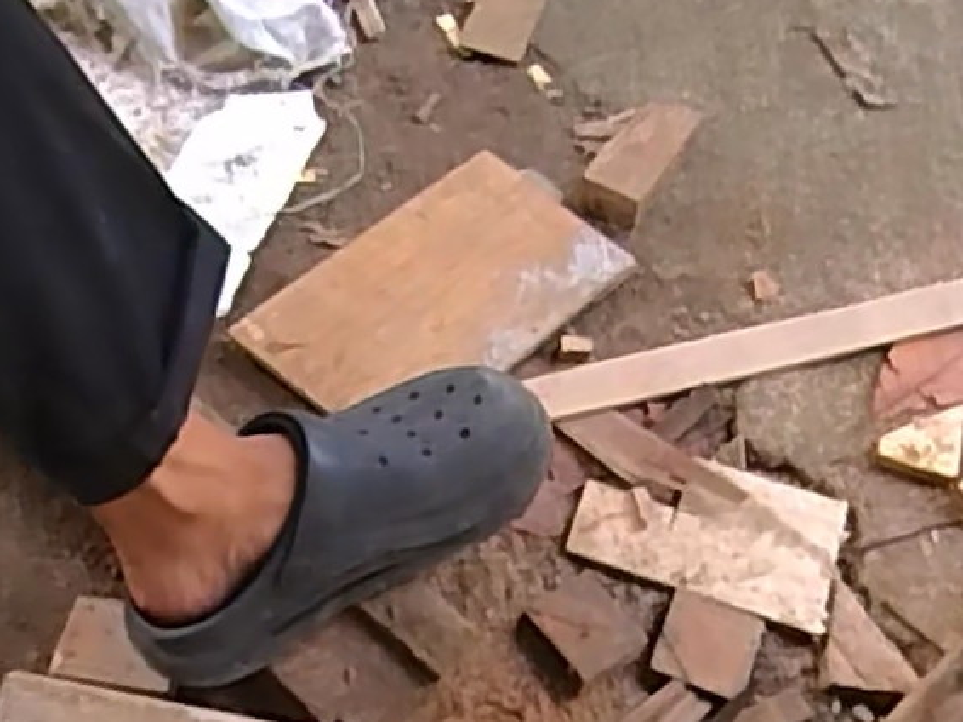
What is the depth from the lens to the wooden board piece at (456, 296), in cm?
93.7
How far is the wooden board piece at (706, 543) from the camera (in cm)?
84.8
